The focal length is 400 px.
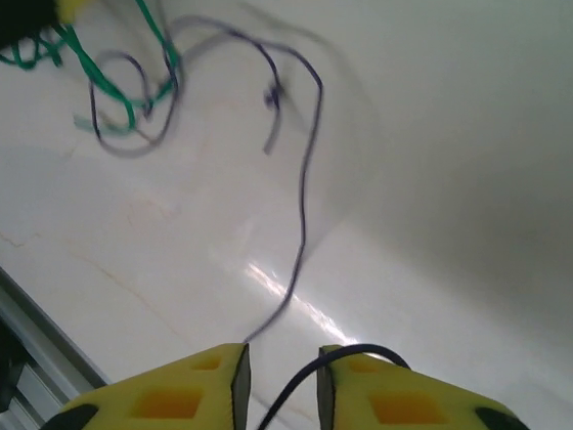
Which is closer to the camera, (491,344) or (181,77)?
(491,344)

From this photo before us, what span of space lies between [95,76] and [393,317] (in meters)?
0.195

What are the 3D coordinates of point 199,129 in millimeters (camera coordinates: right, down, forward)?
(-42, -41, 192)

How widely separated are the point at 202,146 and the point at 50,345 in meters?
0.167

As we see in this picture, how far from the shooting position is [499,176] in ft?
0.462

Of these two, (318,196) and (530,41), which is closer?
(530,41)

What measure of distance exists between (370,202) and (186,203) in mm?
91

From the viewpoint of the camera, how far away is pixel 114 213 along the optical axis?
0.218 m

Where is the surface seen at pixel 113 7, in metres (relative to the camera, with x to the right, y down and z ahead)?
(-0.093, -0.111, 0.213)

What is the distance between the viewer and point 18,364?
25.8 centimetres

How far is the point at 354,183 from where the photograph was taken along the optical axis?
16.2 centimetres

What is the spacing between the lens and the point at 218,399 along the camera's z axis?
6.6cm

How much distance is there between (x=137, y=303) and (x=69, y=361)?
7.3 cm

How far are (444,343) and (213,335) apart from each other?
105 mm

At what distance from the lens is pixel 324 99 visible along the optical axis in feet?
0.544

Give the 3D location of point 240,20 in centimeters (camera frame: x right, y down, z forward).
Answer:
(-2.1, -8.7, 18.1)

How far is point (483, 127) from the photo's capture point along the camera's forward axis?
0.142 m

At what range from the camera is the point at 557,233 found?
0.134 metres

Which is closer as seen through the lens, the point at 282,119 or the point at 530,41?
the point at 530,41

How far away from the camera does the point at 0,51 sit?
0.130 metres

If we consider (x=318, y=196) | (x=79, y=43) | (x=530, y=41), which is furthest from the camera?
(x=79, y=43)

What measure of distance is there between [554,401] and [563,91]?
10.4 cm

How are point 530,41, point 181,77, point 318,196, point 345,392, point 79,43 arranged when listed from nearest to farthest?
point 345,392
point 530,41
point 318,196
point 181,77
point 79,43
